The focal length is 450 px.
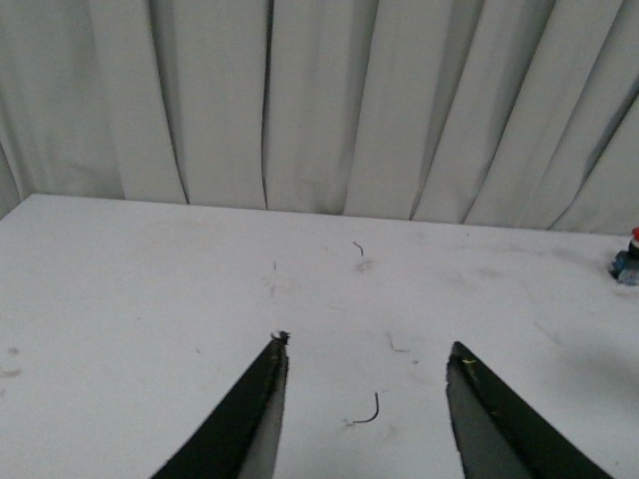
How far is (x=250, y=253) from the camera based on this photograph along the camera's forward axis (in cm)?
62.4

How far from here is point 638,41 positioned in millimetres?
536

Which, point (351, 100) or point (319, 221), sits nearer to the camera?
point (351, 100)

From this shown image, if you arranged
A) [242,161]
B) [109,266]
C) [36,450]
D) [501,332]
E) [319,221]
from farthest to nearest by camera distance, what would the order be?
[319,221] > [242,161] > [109,266] > [501,332] > [36,450]

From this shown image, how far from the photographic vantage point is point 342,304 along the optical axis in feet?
1.817

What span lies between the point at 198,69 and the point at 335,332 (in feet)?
1.182

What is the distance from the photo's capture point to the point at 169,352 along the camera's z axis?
18.53 inches

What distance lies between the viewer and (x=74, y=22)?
1.764 ft

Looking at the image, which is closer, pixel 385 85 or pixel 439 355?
pixel 439 355

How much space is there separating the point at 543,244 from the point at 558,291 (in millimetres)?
115

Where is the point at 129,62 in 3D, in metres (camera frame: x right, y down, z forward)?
(-0.231, -0.215, 0.551)

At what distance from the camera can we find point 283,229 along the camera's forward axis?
679 mm

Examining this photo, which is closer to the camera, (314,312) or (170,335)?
(170,335)

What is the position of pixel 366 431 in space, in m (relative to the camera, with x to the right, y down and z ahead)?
(0.043, 0.176, 0.411)

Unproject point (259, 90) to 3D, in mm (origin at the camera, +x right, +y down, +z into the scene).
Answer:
(-76, -189, 575)

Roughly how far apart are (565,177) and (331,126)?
1.153 ft

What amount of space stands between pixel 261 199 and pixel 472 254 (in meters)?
0.327

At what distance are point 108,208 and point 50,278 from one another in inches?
6.68

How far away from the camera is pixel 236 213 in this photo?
705 millimetres

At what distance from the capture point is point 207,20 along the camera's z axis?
52.5cm

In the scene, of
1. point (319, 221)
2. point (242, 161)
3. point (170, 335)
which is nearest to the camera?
point (170, 335)

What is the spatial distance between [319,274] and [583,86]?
41.3cm

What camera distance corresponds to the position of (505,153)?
626 mm
